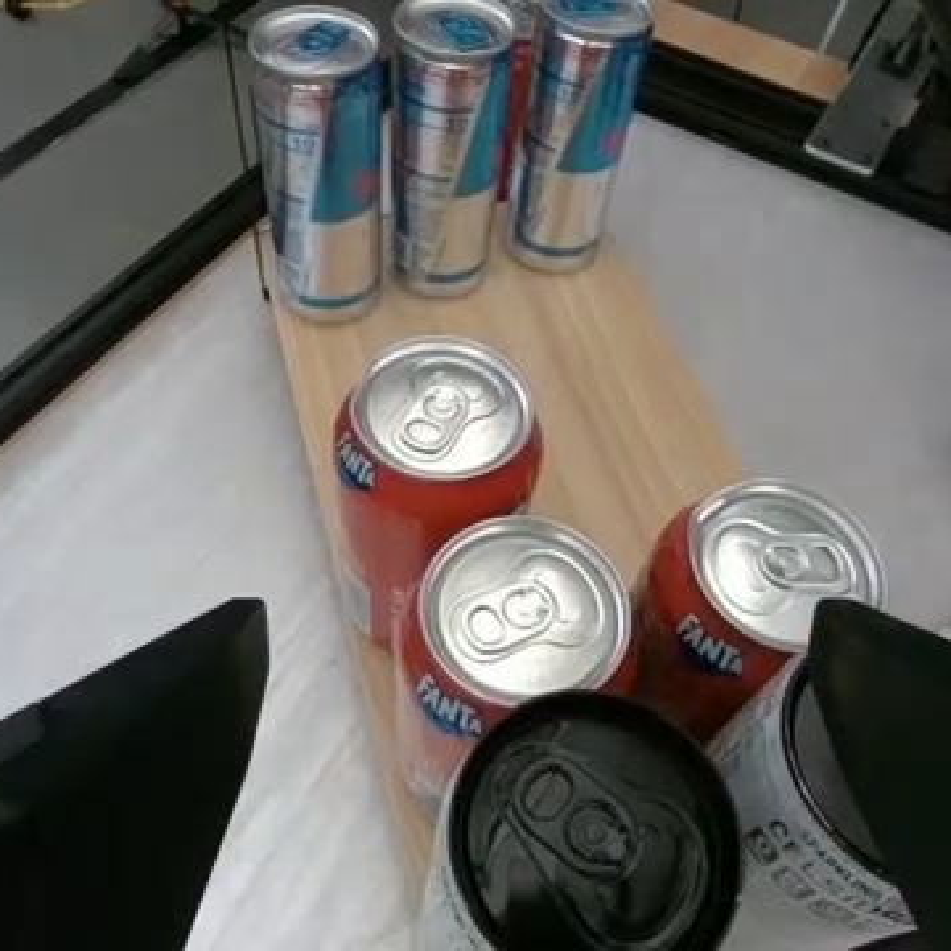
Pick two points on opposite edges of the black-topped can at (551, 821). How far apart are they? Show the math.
Physical size ≈ 5.4 cm
Edges: (442, 821), (735, 821)
Size in the image = 735 − 442 = 293 px
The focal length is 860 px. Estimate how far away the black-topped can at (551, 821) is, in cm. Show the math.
Distance from the camera = focal length × physical size ÷ size in the image = 860 × 5.4 ÷ 293 = 15.8 cm
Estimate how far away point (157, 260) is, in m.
0.493
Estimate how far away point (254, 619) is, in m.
0.102
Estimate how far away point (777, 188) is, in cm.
60.1
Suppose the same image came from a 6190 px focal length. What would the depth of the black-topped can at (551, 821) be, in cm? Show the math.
Distance from the camera = focal length × physical size ÷ size in the image = 6190 × 5.4 ÷ 293 = 114.1 cm
